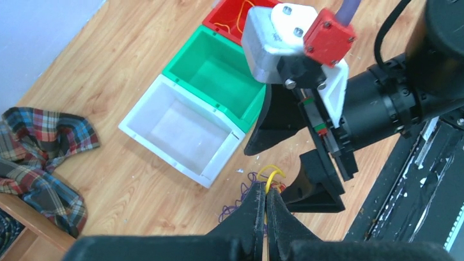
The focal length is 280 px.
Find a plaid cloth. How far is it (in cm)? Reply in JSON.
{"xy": [39, 137], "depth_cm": 49.9}
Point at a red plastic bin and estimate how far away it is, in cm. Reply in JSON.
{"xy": [225, 19], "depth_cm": 54.9}
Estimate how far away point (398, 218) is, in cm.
50.0
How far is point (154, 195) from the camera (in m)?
0.520
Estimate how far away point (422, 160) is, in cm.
52.3
